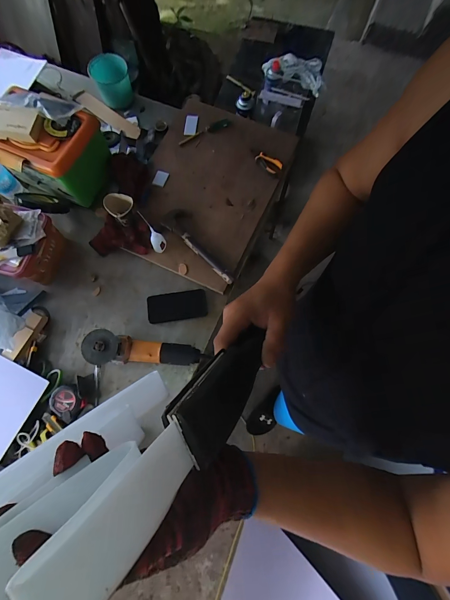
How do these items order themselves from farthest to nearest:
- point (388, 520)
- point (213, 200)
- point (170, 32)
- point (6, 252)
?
point (170, 32), point (213, 200), point (6, 252), point (388, 520)

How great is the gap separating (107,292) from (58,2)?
1528 millimetres

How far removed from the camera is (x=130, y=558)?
0.161m

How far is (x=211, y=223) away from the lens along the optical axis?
87.9 centimetres

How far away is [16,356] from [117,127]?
2.576 ft

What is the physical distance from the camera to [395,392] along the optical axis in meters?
0.380

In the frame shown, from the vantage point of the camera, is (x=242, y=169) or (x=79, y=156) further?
(x=242, y=169)

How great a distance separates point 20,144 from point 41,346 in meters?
0.534

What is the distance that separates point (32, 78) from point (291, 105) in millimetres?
936

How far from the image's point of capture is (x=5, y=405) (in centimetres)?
72.5

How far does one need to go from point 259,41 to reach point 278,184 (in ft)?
3.143

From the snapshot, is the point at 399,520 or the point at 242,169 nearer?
the point at 399,520

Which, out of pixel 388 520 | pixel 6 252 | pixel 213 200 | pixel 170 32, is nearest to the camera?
pixel 388 520

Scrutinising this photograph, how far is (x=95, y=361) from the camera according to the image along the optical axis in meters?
0.709

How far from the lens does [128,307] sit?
2.708 feet

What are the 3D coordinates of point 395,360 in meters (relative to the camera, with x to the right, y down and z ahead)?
(0.239, 0.084, 0.405)

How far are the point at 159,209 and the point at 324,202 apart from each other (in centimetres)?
56.3

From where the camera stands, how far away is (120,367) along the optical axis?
0.787 m

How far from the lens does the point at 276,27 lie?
1.393 metres

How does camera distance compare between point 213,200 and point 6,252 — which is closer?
point 6,252

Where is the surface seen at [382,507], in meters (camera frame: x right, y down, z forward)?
(0.161, 0.213, 0.296)

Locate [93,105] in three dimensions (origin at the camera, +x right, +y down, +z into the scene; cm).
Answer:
(-47.0, -69.4, 103.2)

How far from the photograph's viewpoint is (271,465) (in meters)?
0.282
